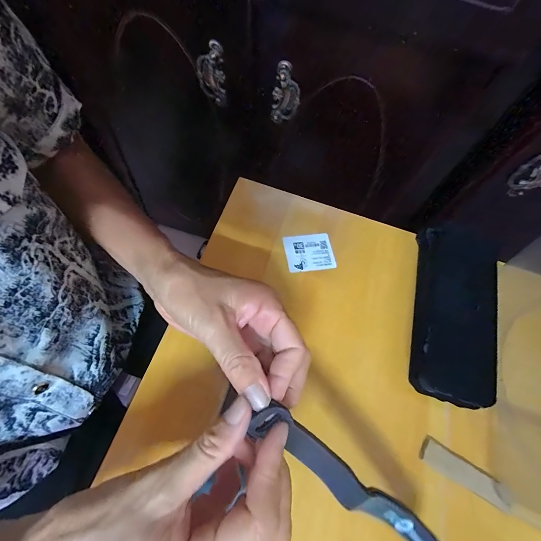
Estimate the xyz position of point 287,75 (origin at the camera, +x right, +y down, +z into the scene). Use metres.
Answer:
(0.024, -0.272, 0.409)

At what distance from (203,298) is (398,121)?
38.9 cm

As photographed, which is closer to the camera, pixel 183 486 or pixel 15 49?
pixel 183 486

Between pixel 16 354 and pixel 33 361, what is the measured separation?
0.043 feet

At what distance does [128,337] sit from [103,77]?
1.280ft

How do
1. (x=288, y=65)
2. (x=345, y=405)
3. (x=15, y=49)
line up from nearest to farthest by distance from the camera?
(x=15, y=49), (x=345, y=405), (x=288, y=65)

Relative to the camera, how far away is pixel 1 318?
19.3cm

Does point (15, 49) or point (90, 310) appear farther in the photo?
point (90, 310)

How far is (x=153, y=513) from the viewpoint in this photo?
14.4 centimetres

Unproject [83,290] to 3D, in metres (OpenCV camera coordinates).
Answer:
(-0.158, 0.017, 0.247)

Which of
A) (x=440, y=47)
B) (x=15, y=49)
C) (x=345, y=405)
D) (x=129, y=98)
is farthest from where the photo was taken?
(x=129, y=98)

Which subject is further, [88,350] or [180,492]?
[88,350]

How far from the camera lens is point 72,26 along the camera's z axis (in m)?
0.39

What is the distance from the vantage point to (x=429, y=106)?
0.38 meters

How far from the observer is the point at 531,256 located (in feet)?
1.19

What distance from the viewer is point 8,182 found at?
0.17 meters

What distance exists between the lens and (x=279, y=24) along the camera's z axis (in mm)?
365

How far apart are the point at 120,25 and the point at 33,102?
0.893ft

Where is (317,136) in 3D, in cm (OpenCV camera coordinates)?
(7.6, -21.5, 46.9)

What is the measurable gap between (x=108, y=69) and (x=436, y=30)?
436 mm

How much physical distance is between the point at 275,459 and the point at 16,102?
28.8 cm

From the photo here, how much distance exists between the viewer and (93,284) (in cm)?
26.2

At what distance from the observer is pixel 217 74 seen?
0.43 m
